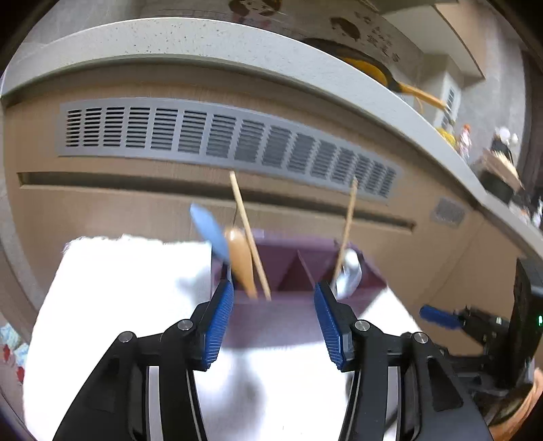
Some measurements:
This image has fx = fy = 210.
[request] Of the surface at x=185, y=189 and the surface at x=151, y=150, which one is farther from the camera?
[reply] surface at x=185, y=189
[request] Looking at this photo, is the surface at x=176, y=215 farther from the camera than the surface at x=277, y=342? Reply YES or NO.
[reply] YES.
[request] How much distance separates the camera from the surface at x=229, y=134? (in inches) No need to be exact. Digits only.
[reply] 9
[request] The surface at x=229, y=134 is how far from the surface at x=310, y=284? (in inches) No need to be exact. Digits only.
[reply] 8
